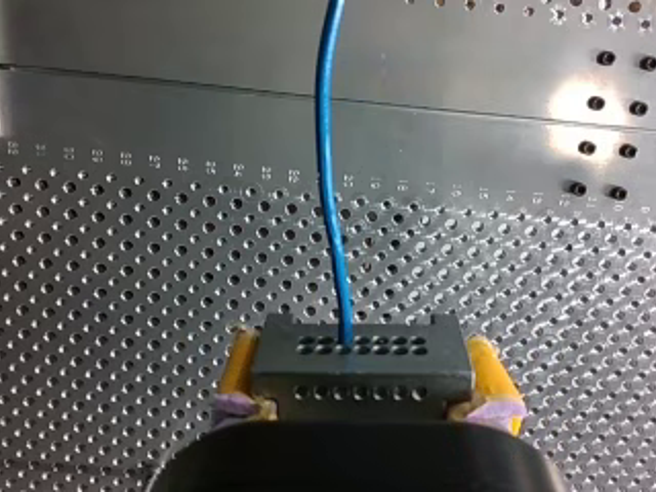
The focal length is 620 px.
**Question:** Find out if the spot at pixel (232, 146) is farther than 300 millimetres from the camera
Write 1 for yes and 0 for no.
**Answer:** 1

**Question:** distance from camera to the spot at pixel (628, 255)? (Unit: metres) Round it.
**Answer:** roughly 0.46 metres

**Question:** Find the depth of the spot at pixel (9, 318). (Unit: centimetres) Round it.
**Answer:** roughly 49 centimetres

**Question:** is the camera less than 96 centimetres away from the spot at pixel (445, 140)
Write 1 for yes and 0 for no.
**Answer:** 1

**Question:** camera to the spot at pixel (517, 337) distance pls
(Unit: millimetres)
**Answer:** roughly 479 millimetres

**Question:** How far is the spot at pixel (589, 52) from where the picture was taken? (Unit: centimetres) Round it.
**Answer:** roughly 42 centimetres

